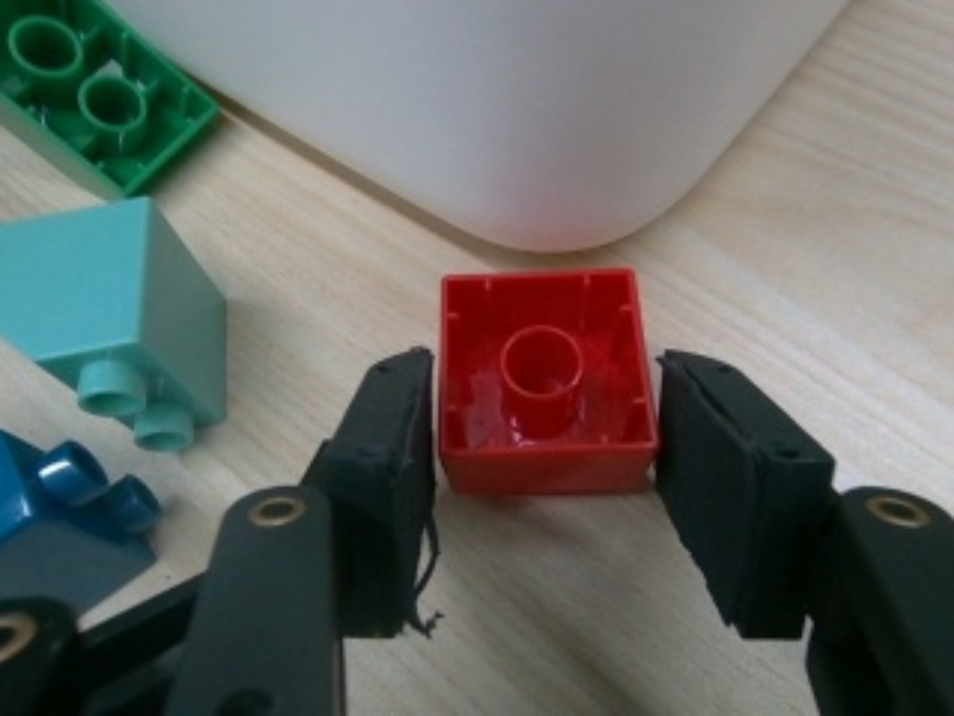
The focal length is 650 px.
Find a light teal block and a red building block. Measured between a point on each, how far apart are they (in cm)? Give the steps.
Light teal block: at (84, 281), depth ≈ 10.0 cm
Red building block: at (511, 395), depth ≈ 9.2 cm
Offset across the image ≈ 6.8 cm
Depth offset = 10.0 - 9.2 = 0.8 cm
Total distance = √(offset across the image² + depth offset²) = √(6.8² + 0.8²) = 6.8 cm
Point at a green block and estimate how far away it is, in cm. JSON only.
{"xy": [46, 61], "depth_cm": 14.4}
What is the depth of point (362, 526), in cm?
7.1
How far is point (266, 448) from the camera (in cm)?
11.9
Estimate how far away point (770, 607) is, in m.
0.072
